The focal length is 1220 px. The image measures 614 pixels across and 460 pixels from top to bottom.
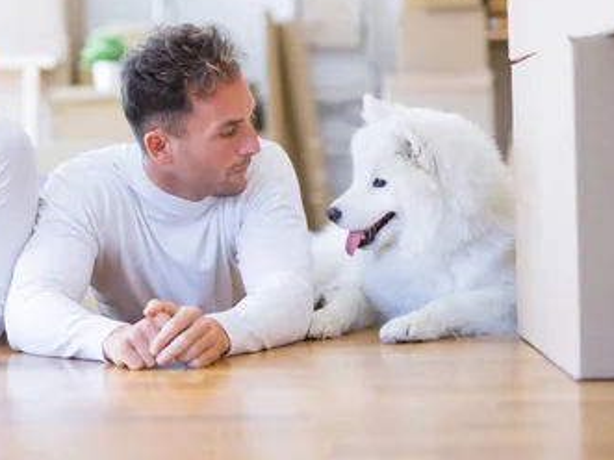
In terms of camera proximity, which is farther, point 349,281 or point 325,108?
point 325,108

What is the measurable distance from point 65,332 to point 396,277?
2.19ft

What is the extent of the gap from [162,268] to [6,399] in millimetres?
578

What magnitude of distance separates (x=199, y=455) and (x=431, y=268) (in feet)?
3.26

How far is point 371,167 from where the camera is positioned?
2.32 meters

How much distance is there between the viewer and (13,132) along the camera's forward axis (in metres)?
2.24

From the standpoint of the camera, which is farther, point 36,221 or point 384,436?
point 36,221

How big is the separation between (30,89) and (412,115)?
3167 mm

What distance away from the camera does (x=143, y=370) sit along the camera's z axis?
6.34 feet

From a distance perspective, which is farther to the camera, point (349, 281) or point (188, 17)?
point (188, 17)

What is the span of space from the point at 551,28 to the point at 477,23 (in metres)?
3.41

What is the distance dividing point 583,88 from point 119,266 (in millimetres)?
919

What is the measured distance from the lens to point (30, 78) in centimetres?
514

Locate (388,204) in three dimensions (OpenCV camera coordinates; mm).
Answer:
(151, -47, 2288)

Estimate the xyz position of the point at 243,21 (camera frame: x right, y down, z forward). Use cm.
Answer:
(-30, -101, 587)

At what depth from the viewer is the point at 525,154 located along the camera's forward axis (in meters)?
2.11

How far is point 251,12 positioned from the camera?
5.86 meters

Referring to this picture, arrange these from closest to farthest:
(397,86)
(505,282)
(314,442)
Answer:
(314,442), (505,282), (397,86)

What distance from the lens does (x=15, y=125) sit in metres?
2.28

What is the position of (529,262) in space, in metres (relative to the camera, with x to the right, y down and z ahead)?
(0.38, 0.05, 2.10)

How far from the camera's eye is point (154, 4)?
18.5ft

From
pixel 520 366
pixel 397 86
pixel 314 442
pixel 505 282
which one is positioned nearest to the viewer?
pixel 314 442

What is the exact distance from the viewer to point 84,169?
227 cm
